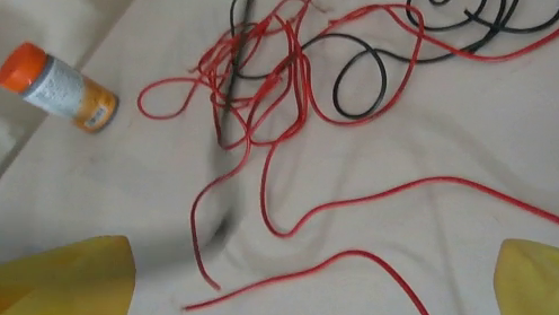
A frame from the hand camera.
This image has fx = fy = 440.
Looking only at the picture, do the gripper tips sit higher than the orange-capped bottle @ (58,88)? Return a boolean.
false
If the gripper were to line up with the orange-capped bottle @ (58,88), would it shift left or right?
left
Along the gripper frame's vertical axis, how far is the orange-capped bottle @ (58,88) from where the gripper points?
down by 11.6cm
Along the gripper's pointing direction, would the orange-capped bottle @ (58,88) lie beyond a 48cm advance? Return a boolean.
false
